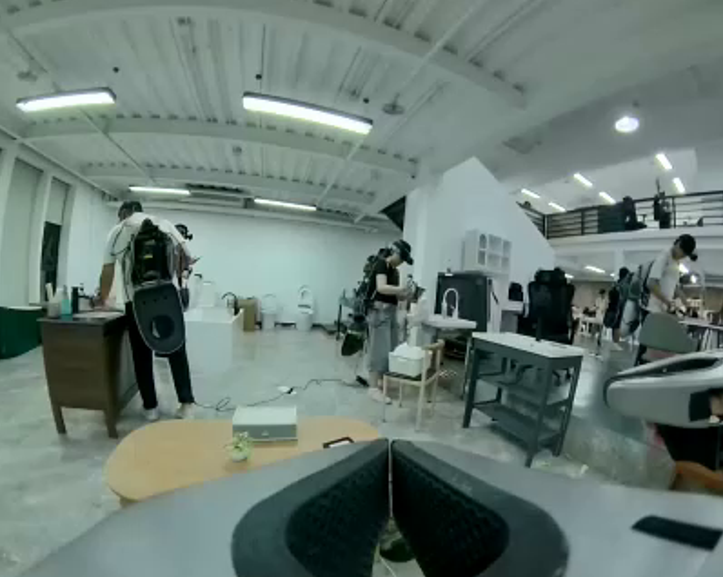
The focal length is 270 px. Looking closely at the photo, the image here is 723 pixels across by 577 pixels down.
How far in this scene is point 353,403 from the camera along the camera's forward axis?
232.6 cm

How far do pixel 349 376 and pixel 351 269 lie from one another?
362.3 cm

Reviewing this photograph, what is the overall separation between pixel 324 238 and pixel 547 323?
15.951ft

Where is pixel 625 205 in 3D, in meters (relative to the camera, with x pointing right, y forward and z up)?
(6.313, 4.840, 2.151)

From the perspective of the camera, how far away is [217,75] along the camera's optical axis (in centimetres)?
206.5

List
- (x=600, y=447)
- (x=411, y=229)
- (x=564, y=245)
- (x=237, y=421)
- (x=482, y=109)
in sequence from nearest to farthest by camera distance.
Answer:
(x=237, y=421) < (x=600, y=447) < (x=482, y=109) < (x=411, y=229) < (x=564, y=245)

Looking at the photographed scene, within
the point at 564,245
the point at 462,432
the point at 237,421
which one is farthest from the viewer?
the point at 564,245

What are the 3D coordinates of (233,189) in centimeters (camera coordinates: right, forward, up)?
(-252.9, 508.1, 196.8)

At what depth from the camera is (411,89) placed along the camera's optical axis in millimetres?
2204

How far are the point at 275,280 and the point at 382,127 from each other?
4001 mm

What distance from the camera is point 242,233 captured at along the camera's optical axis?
222.86 inches

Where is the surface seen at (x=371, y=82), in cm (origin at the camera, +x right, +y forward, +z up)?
(6.1, 217.4, 186.4)

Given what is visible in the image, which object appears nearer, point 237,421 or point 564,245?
point 237,421

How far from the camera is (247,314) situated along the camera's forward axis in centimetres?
544.3

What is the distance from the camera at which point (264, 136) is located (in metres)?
3.046

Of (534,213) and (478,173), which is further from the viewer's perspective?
(534,213)

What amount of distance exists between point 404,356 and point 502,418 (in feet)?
2.880

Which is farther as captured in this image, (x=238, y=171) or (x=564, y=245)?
(x=564, y=245)

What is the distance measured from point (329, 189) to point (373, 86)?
9.361 ft

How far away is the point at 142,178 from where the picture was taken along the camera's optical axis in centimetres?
405.7

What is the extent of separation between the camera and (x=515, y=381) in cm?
175.0

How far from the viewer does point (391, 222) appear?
619.2cm

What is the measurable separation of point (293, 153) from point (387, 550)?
437.3cm
